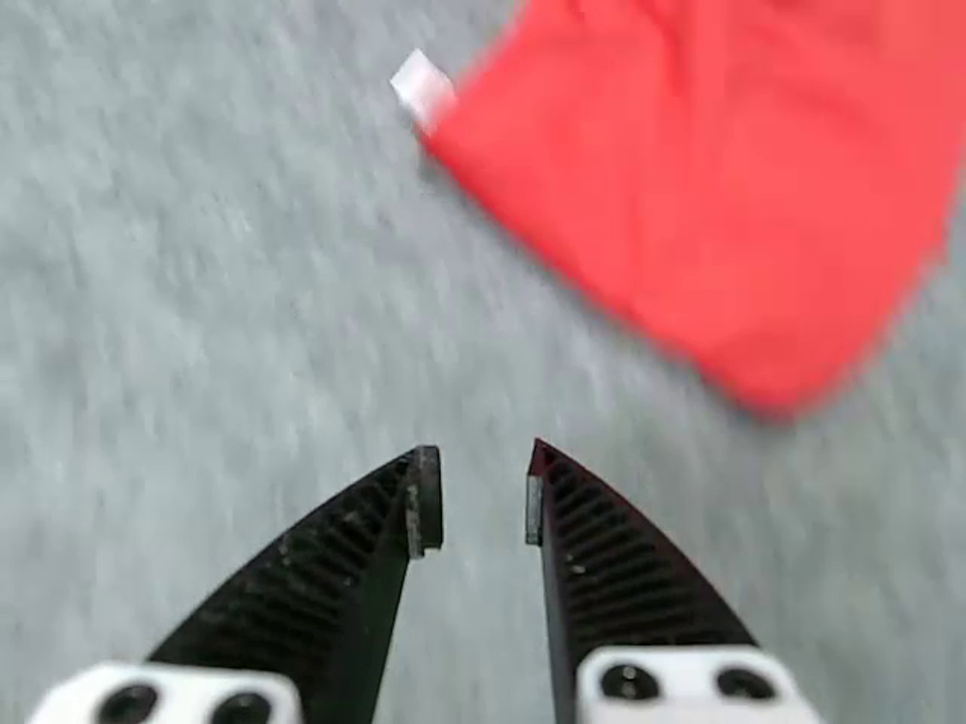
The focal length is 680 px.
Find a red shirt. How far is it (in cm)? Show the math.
Pixel: (710, 181)
Edges: (483, 207), (951, 207)
Size in the image = 951 - 483 = 468 px
Physical size ~ 14.3 cm
Depth = focal length * physical size / size in the image = 680 * 14.3 / 468 = 20.8 cm
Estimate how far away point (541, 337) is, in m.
0.21
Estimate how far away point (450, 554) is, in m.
0.21
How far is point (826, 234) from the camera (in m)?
0.21
